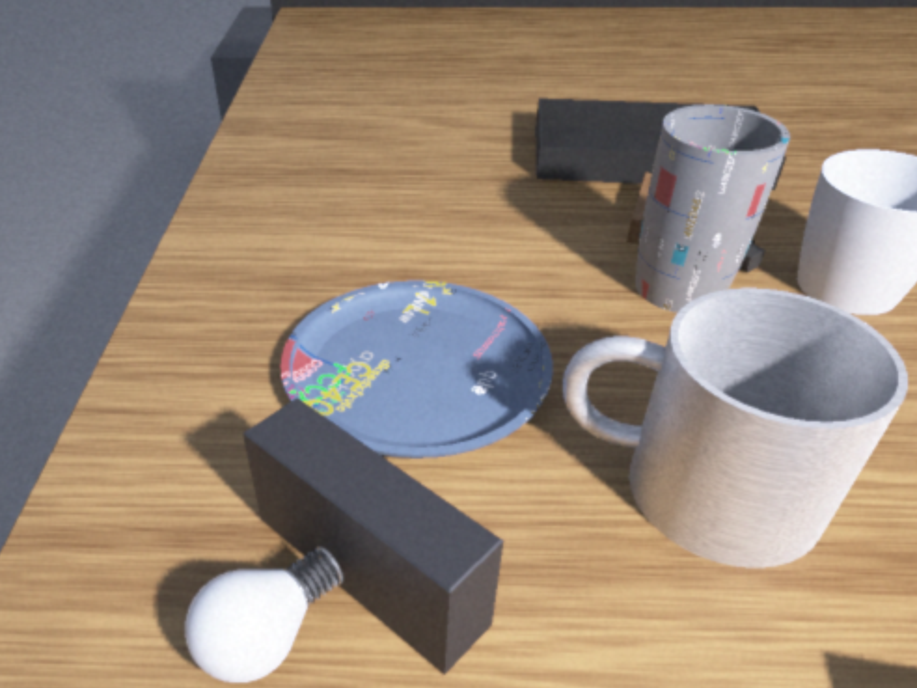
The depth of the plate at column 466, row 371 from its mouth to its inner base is 0.008 metres.
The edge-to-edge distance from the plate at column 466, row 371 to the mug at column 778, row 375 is 0.024 metres.
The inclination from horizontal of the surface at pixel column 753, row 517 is 90 deg.
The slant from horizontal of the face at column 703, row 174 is 90 deg.
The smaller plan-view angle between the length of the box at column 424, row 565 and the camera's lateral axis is 40 deg.
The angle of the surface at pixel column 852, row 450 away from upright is 1 deg.
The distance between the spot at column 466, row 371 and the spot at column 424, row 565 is 0.167 metres.
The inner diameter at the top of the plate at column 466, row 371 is 0.130 metres.
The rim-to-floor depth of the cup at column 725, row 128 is 0.089 metres.
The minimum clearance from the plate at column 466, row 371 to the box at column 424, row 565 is 0.022 metres.
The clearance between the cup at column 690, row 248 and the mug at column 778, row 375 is 0.087 metres.
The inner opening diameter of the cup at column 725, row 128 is 0.054 metres.
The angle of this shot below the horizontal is 38 deg.
